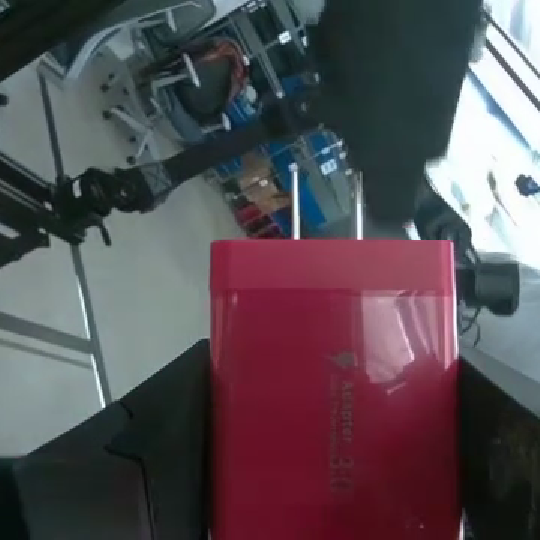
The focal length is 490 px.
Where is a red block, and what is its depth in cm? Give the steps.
Location: (335, 381)
Edge pixels: (214, 390), (457, 388)
Apparent span = sqrt((457 - 214)^2 + (390 - 388)^2) = 243 px
True span ≈ 4.4 cm
Distance = focal length * true span / apparent span = 490 * 4.4 / 243 = 8.9 cm
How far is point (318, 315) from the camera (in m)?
0.086
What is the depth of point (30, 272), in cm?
194.1
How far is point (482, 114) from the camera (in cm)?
364.7
